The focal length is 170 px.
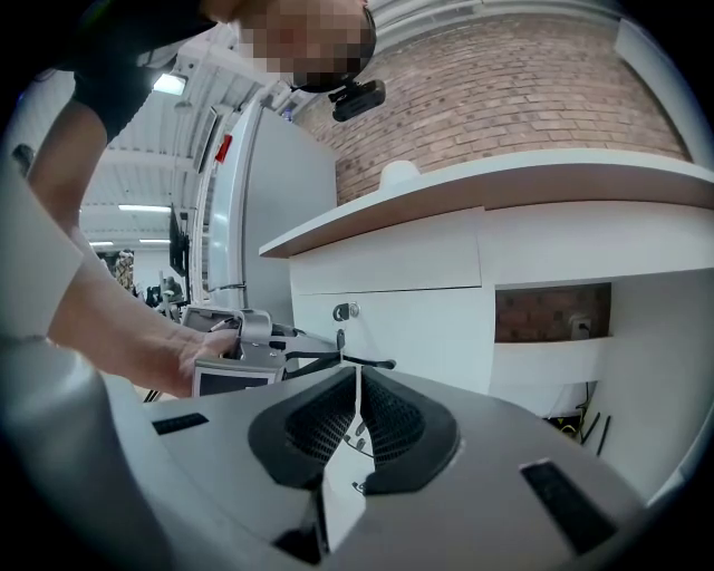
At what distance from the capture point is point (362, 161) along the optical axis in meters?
0.84

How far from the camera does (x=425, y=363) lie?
0.18 meters

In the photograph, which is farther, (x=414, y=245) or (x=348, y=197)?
(x=348, y=197)

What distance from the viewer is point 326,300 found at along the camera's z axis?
0.26 metres

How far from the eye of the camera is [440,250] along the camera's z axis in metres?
0.16

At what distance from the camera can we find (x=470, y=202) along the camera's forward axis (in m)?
0.13

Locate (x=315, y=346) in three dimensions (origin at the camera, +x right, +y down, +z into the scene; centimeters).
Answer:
(-4.9, 7.3, 18.3)

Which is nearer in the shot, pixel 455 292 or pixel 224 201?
pixel 455 292

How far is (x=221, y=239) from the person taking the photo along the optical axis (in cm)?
49.7

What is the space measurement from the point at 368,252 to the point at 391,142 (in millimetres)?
887

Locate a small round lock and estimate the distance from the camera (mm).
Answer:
(351, 310), 233 mm

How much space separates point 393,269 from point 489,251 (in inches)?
4.04

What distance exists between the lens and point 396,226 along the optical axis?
0.19 metres

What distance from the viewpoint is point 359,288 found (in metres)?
0.22

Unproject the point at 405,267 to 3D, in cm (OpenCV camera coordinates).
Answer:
(5.3, -1.7, 18.4)

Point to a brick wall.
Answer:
[501,89]

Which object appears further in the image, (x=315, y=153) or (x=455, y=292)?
(x=315, y=153)

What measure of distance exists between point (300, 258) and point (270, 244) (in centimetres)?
6.0

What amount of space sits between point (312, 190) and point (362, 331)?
29.71 inches
